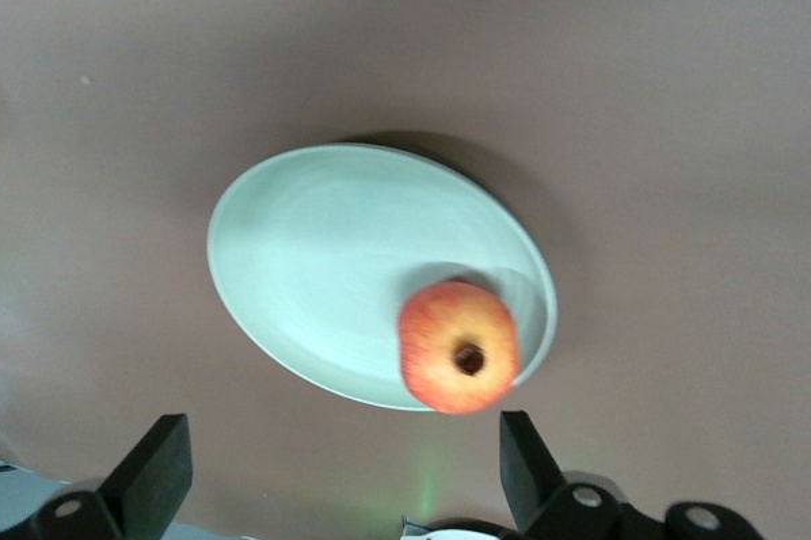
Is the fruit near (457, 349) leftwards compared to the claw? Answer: no
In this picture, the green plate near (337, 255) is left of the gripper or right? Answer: left
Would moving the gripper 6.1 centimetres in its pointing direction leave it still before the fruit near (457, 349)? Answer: yes
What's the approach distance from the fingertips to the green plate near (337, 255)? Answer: 19.2 centimetres
